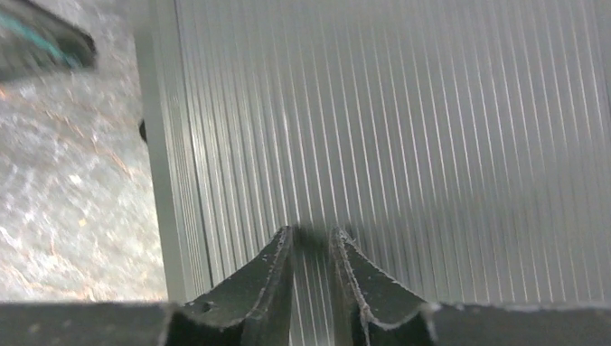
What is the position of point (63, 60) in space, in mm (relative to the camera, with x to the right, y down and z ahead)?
(-98, -46, 161)

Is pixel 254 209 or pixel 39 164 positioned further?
pixel 39 164

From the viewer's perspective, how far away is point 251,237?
15.9 centimetres

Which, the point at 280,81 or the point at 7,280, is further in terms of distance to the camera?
the point at 7,280

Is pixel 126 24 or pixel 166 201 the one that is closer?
pixel 166 201

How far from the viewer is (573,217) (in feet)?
0.51

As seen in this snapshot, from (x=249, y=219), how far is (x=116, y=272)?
164 mm

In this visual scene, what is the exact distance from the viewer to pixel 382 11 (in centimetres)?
16.0

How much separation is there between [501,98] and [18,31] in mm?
189

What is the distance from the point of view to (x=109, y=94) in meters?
0.28

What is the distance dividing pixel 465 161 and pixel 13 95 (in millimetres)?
306

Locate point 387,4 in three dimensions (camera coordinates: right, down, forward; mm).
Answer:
(33, -68, 160)

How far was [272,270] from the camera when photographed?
9.8 cm

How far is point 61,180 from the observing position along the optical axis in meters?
0.28

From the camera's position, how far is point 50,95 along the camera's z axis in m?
0.28

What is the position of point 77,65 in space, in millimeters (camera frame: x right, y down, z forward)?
(-95, -45, 165)

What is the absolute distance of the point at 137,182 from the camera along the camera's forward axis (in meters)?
0.27

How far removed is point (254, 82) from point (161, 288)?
0.18 metres

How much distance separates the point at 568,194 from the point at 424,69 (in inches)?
3.07

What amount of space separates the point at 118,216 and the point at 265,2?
0.615ft

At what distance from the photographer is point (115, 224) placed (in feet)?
0.90
